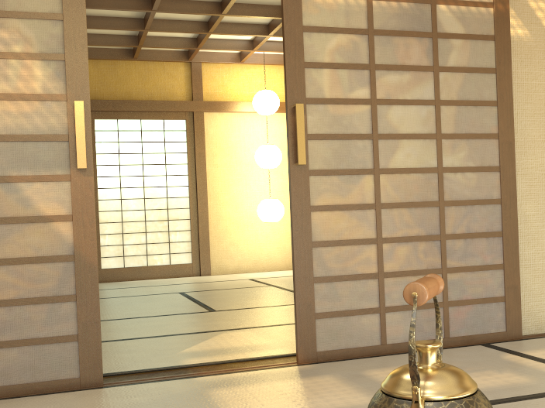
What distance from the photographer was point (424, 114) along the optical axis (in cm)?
365

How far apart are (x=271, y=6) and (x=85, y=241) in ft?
16.4

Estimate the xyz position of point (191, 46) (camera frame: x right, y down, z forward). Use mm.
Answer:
(-1011, -1967, 8676)

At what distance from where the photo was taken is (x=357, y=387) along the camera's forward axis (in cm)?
285

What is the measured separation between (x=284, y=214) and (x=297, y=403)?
7089 mm

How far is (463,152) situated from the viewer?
3706 millimetres

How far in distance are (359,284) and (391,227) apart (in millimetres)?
346

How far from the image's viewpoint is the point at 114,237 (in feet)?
29.7

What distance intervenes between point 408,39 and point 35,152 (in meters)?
1.96

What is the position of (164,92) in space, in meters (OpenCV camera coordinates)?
(-1.44, -1.49, 9.30)

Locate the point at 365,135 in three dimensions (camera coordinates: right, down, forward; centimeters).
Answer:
(48, -35, 354)

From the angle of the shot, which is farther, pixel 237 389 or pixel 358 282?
pixel 358 282

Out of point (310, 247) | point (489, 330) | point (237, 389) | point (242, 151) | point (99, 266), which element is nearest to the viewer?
point (237, 389)

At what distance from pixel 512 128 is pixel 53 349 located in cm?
264

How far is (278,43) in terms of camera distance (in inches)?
354

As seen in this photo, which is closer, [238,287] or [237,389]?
[237,389]

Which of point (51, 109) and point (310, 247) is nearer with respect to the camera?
point (51, 109)

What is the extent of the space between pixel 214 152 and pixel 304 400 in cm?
699

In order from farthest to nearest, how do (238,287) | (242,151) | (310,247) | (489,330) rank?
1. (242,151)
2. (238,287)
3. (489,330)
4. (310,247)

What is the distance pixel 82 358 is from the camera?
3.11 meters

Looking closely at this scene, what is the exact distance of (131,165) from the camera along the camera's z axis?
914 cm

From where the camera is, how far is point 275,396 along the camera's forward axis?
9.09 feet

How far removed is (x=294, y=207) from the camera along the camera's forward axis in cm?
341
